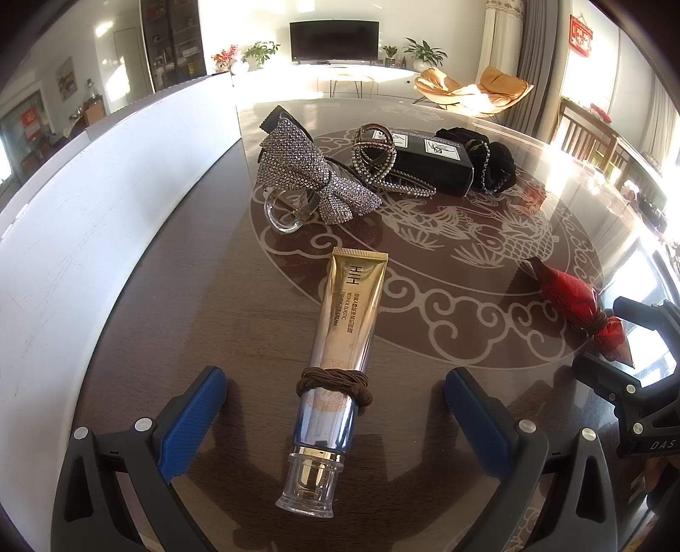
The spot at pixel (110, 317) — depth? 5.2 in
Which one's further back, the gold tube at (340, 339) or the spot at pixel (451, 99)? The spot at pixel (451, 99)
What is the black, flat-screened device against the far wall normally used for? It is normally used for watching shows and videos.
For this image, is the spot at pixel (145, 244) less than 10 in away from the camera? Yep
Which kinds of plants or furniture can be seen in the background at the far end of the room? Potted plants, an orange-tan chair, a small table
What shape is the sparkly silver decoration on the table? A bow
